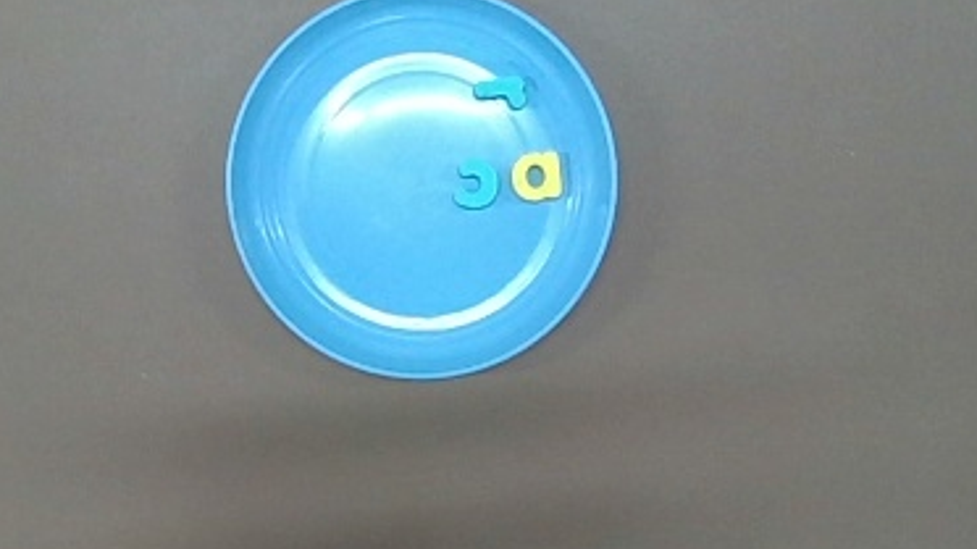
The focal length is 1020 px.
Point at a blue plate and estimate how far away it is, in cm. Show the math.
Location: (418, 174)
Edge pixels: (227, 181), (615, 181)
Size in pixels = 615 - 227 = 388 px
Actual size ≈ 19.7 cm
Depth = focal length × actual size / size in pixels = 1020 × 19.7 / 388 = 51.8 cm
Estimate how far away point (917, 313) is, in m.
0.540
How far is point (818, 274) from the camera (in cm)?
53.8
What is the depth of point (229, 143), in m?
0.513
